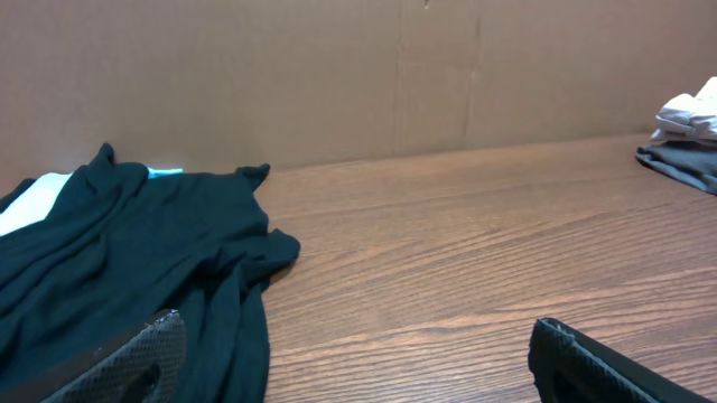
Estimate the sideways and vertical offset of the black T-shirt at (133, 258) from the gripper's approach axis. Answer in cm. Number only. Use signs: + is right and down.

[-23.8, 14.8]

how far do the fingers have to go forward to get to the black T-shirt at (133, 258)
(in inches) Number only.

9.6

